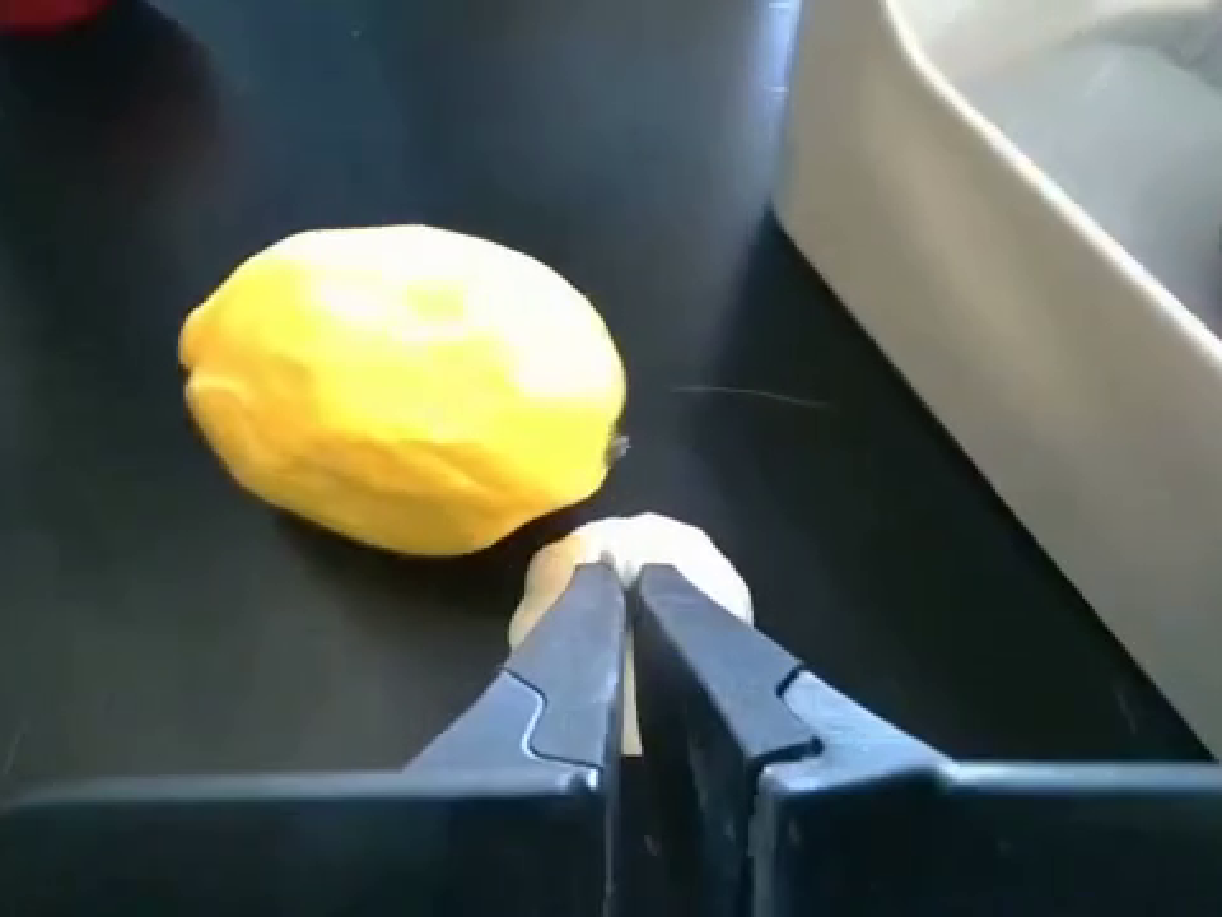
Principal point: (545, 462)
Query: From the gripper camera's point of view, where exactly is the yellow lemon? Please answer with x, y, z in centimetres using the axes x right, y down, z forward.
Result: -2.0, -1.2, 11.0
